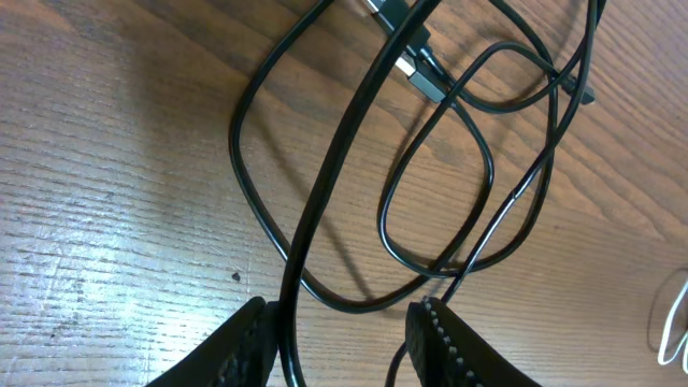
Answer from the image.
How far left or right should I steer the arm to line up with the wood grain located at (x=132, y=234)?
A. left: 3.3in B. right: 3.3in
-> A
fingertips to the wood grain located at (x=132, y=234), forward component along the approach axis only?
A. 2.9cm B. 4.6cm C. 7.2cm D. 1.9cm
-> B
